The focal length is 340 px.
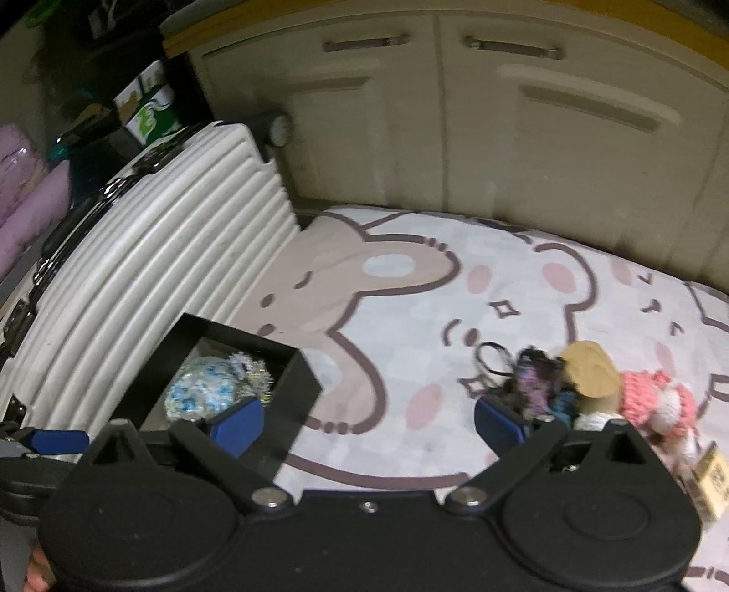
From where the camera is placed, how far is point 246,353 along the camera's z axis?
0.335m

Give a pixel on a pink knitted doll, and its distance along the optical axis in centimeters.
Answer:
[656, 396], 23.1 centimeters

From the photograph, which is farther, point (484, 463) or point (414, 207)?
point (414, 207)

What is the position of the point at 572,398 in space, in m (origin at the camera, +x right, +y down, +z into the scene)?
(0.164, 0.067, 0.237)

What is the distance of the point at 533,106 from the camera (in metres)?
0.293

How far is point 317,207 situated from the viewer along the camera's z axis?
1.788ft

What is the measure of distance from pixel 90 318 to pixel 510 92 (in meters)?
0.487

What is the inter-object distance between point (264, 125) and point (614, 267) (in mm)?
502

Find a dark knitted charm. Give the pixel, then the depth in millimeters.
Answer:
(533,380), 246 millimeters

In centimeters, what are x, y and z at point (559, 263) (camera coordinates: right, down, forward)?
(24.0, -6.8, 38.3)

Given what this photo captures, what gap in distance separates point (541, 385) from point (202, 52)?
600 mm

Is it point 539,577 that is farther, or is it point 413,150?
point 413,150

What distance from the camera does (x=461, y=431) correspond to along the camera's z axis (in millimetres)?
287

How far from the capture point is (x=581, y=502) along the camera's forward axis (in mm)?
48

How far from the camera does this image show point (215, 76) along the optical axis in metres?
0.382

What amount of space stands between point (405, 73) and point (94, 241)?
0.390m

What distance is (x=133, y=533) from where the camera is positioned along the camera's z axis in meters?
0.037

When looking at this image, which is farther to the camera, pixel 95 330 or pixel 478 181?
pixel 478 181

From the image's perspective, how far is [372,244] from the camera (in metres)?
0.453
